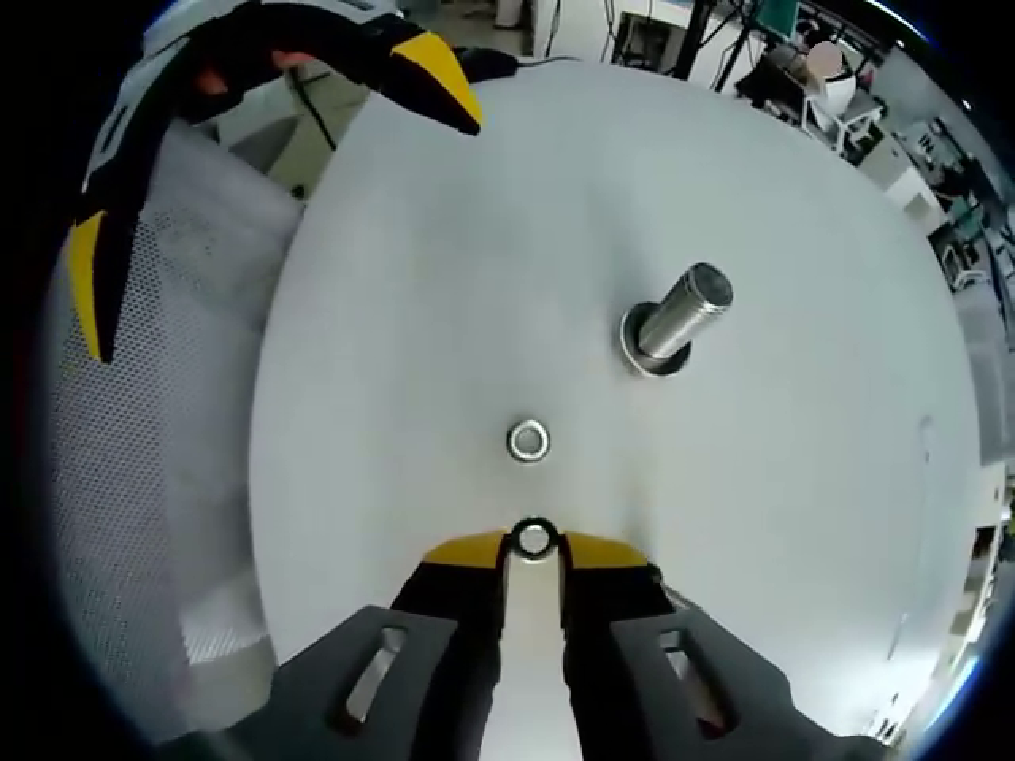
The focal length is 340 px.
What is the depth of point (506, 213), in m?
0.180
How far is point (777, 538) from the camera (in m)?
0.135
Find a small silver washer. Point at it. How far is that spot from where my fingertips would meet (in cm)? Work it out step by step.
Where the fingertips would meet: at (531, 540), depth ≈ 12.5 cm
Small silver washer: at (530, 436), depth ≈ 14.8 cm
Forward = object depth - fingertip depth = 14.8 - 12.5 = 2.3 cm
Right of the fingertips ≈ 0.0 cm
Down from the fingertips ≈ -4.0 cm
Distance = √(forward² + right² + down²) = √(2.3² + 0.0² + (-4.0)²) = 4.6 cm
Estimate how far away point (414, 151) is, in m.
0.197
